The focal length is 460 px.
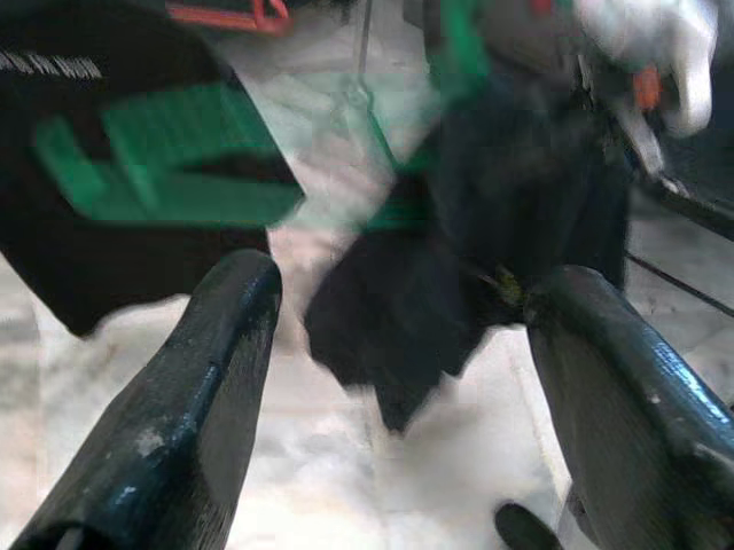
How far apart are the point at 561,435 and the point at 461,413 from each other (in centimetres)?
82.7

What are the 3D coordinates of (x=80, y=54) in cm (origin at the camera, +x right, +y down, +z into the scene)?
(-25.5, -20.3, 40.8)

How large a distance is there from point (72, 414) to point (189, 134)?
640 millimetres

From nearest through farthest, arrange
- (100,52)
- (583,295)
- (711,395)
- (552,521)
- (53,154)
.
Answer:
(711,395), (583,295), (100,52), (53,154), (552,521)

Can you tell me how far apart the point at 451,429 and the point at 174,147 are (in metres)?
0.663

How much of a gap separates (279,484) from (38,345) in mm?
565

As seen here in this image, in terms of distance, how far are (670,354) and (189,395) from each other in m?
0.067

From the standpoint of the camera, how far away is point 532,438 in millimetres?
847

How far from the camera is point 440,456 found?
82.7 cm

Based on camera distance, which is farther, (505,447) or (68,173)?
(505,447)

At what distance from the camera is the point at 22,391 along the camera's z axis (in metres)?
0.861

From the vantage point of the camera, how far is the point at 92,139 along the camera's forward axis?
0.479 meters

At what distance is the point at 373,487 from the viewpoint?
2.605 ft

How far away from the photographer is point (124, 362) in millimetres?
894

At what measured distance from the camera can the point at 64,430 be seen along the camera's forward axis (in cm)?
82.2

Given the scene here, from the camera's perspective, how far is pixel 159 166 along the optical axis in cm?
51.3

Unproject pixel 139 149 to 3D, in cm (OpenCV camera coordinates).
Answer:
(-24.4, -14.1, 49.4)

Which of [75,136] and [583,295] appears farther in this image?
[75,136]

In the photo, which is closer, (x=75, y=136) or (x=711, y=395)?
(x=711, y=395)

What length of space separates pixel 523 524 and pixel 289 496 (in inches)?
15.46

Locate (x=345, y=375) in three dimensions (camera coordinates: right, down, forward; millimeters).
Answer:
(-22, 110, 530)

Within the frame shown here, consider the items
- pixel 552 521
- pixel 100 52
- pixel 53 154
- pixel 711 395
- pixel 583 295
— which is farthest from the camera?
pixel 552 521

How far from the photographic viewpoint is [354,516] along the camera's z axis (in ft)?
2.521
